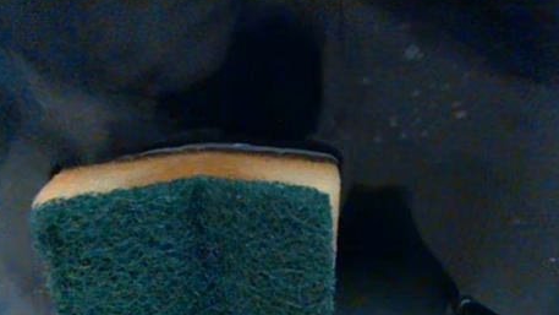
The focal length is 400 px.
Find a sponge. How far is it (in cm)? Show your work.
Pixel: (188, 283)
Edges: (48, 272), (334, 272)
Size in the image = 334 - 48 = 286 px
Real size ≈ 5.2 cm
Depth = focal length · real size / size in the image = 400 · 5.2 / 286 = 7.3 cm
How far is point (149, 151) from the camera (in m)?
0.09
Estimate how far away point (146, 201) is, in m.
0.07
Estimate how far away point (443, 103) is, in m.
0.09
